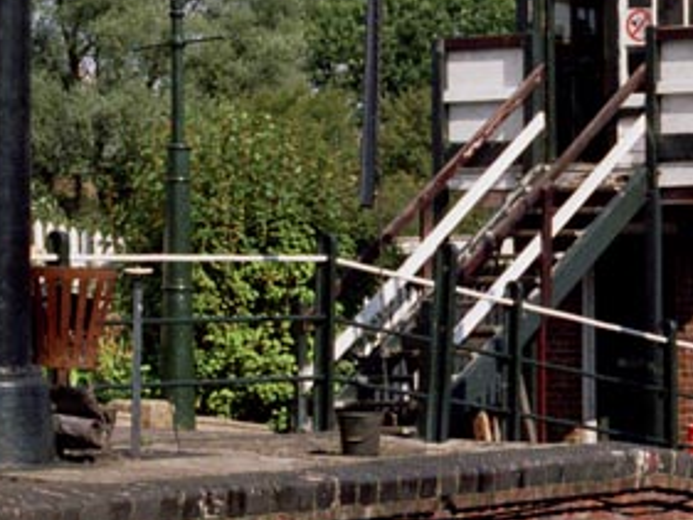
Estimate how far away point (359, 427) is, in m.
13.922
